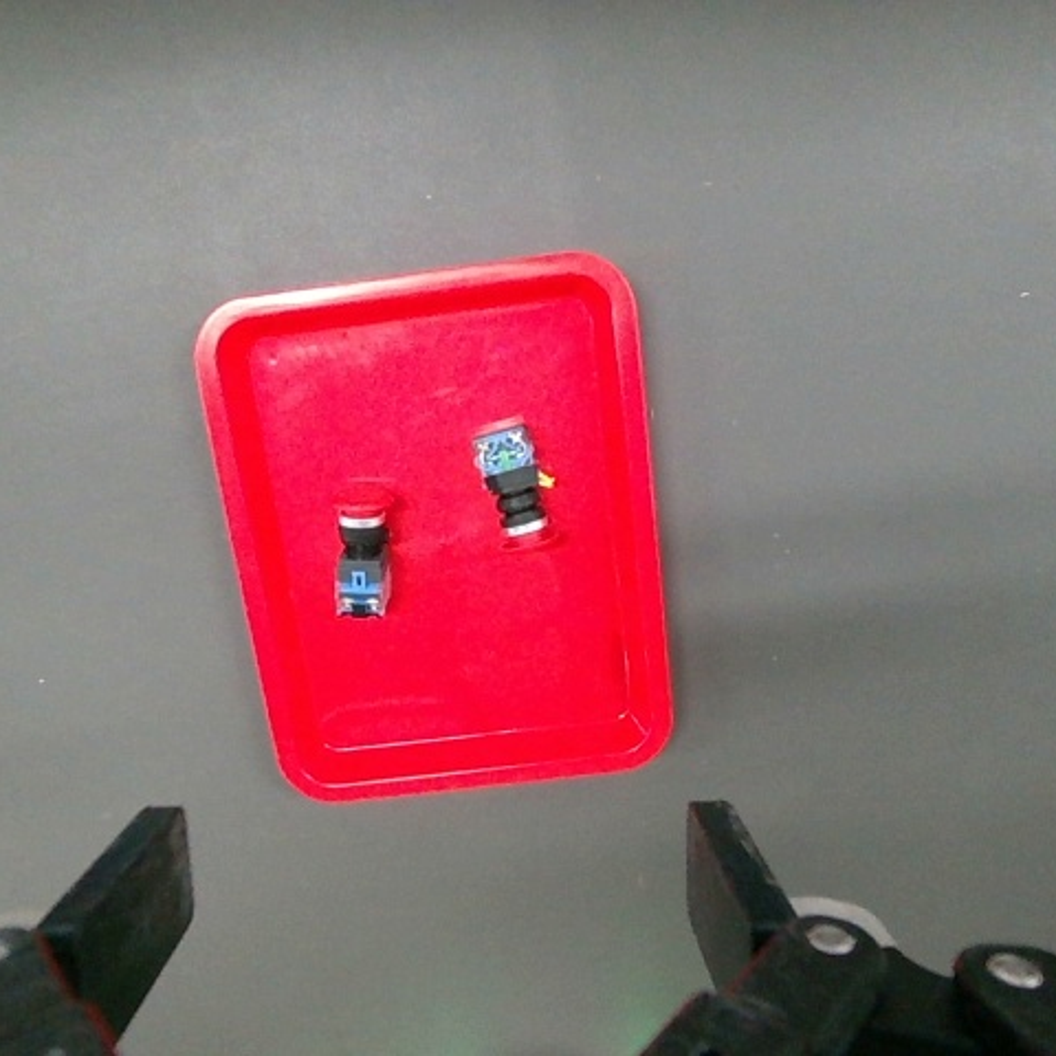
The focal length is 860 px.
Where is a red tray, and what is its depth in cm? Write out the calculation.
Position in the image: (515, 661)
Edges: (407, 277), (479, 785)
Apparent size = √((479 − 407)² + (785 − 277)²) = 513 px
True size ≈ 33.2 cm
Distance = focal length × true size / apparent size = 860 × 33.2 / 513 = 55.7 cm
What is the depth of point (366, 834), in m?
0.615
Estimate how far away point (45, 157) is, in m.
0.510
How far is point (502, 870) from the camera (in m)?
0.620
